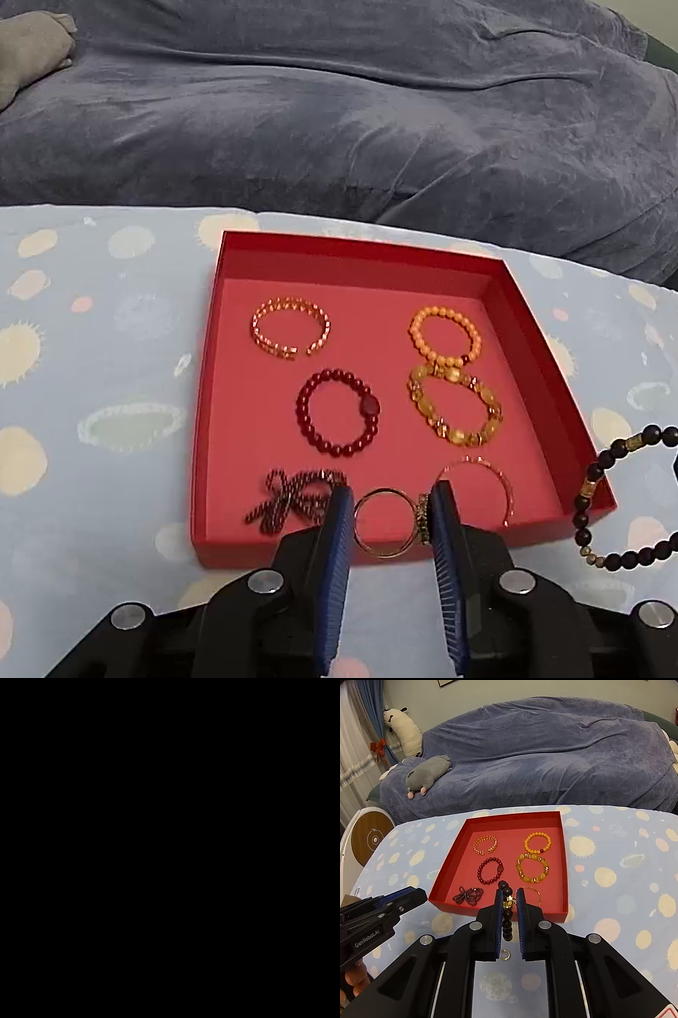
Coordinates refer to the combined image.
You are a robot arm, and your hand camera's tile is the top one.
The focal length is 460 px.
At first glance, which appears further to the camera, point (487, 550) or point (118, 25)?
point (118, 25)

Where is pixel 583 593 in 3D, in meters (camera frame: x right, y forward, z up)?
(0.156, 0.232, -0.163)

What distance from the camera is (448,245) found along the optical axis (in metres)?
0.477

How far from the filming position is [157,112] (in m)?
0.751

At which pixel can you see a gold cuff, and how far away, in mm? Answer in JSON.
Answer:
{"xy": [289, 335], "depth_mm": 343}

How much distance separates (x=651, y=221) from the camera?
0.958 metres

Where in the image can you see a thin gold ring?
[386, 522]

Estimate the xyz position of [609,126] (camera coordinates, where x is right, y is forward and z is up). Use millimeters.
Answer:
(733, 1027, 620)

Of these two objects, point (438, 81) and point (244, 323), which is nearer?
point (244, 323)

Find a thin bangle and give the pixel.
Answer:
(483,487)

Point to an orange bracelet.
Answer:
(443,342)

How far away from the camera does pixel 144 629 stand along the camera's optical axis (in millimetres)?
63

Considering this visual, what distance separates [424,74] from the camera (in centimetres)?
105.4

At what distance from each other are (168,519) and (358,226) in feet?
1.119

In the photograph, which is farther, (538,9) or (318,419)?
(538,9)

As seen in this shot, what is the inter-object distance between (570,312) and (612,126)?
38.08 inches

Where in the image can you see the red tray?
(208,367)

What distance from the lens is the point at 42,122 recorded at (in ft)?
2.255

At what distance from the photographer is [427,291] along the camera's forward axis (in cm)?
40.5

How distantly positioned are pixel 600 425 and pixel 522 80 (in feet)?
3.652

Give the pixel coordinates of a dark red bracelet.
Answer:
[338, 413]

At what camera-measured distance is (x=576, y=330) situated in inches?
16.73

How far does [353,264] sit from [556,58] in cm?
119.7
